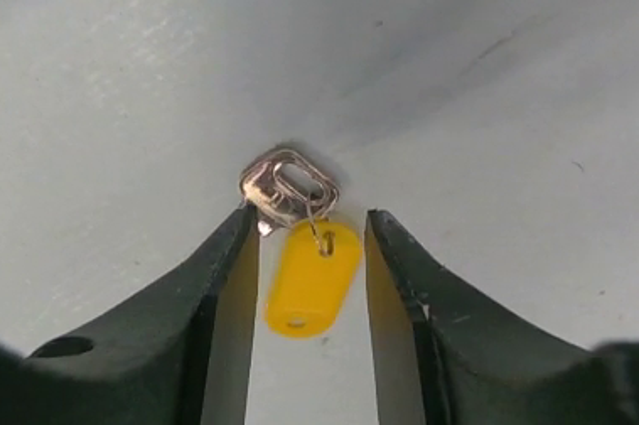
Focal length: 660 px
- forward gap from fingertips along the gripper's axis to the smooth yellow plastic tag: 0.01m.
